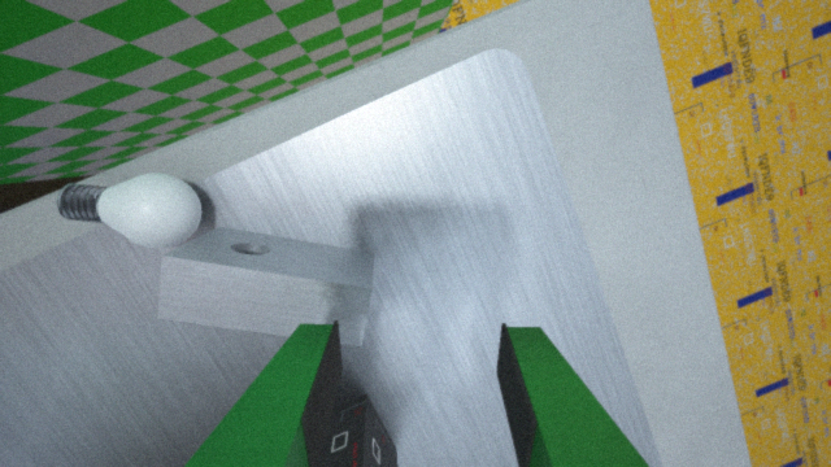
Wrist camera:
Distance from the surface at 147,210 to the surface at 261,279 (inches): 1.9
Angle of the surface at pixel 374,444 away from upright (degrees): 0
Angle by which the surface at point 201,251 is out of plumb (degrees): 0
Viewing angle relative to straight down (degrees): 14
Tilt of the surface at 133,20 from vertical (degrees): 0
